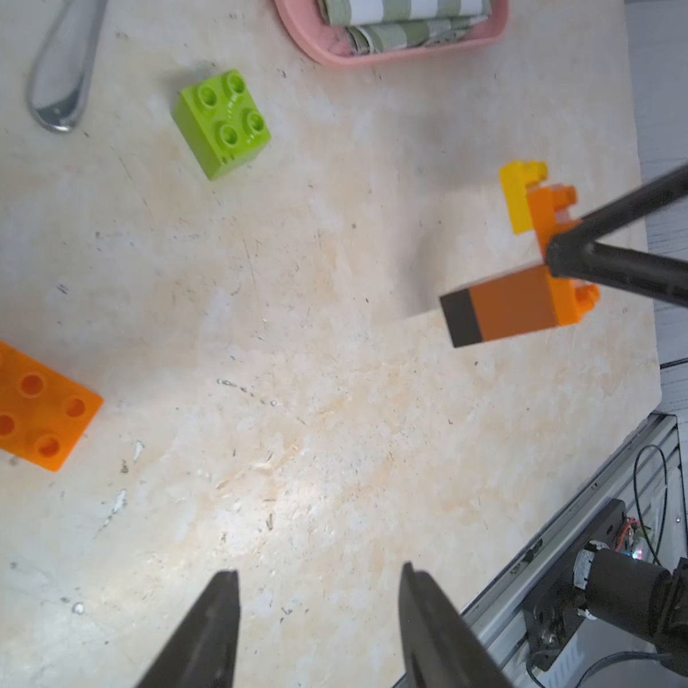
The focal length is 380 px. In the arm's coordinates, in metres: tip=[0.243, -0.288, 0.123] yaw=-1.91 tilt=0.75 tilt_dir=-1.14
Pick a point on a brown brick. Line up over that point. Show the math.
Brown brick: pixel (513, 304)
Going straight down, the gripper lands at: (186, 482)
Error right in the image ≈ 0.144 m
Error up in the image ≈ 0.082 m
Image right, in the arm's axes = (cos(yaw), sin(yaw)) = (cos(-1.91), sin(-1.91)) = (-0.333, -0.943)
Image up, in the arm's axes = (-sin(yaw), cos(yaw)) = (0.943, -0.333)
Move = error right · image right + error up · image up = 0.144 · (-0.333, -0.943) + 0.082 · (0.943, -0.333) = (0.029, -0.163) m
Goal = tip + move = (0.243, -0.288) + (0.029, -0.163) = (0.272, -0.451) m
Length of the move = √(0.029² + (-0.163)²) = 0.166 m
Lined up before moving (within 0.02 m)? 0.166 ≥ 0.02, so no
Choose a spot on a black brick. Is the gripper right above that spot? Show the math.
Black brick: pixel (462, 319)
Going straight down, the gripper lands at: (186, 482)
Error right in the image ≈ 0.142 m
Error up in the image ≈ 0.078 m
Image right, in the arm's axes = (cos(yaw), sin(yaw)) = (cos(-1.91), sin(-1.91)) = (-0.333, -0.943)
Image up, in the arm's axes = (-sin(yaw), cos(yaw)) = (0.943, -0.333)
Move = error right · image right + error up · image up = 0.142 · (-0.333, -0.943) + 0.078 · (0.943, -0.333) = (0.026, -0.160) m
Goal = tip + move = (0.243, -0.288) + (0.026, -0.160) = (0.269, -0.448) m
Length of the move = √(0.026² + (-0.160)²) = 0.162 m
Lined up (within 0.02 m)? 0.162 ≥ 0.02, so no
